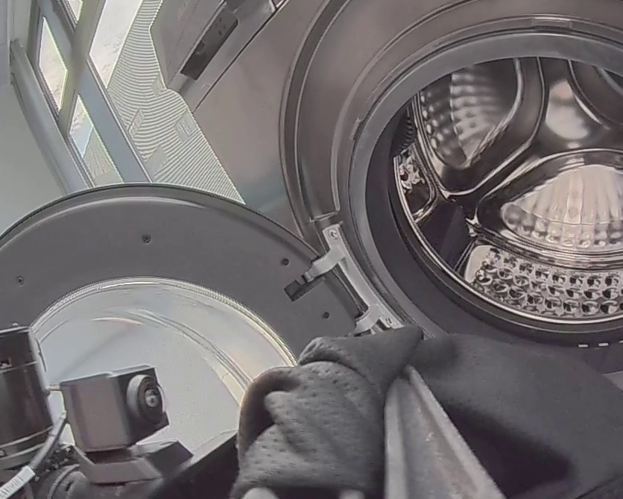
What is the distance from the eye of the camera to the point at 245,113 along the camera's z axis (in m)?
0.36

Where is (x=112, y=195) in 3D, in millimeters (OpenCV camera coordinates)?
(-184, -43, 340)

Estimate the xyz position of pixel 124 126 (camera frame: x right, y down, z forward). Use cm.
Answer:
(-131.3, -79.1, 248.2)

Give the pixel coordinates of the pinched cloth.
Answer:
(542, 434)

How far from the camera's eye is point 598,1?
0.448 ft

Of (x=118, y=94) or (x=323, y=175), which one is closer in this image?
(x=323, y=175)

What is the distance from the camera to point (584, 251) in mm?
504

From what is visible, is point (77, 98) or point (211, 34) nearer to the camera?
point (211, 34)

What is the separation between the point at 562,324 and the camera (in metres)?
0.35

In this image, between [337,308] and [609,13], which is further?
[337,308]

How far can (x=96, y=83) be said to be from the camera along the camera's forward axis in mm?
2464

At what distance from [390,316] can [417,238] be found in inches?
3.51

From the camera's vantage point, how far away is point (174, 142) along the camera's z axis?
206.9 cm

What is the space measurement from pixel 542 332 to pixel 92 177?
379.7 cm

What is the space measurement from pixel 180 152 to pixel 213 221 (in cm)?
190.5

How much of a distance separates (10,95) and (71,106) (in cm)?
102.6

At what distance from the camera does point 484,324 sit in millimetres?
389

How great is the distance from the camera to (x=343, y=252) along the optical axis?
396 millimetres
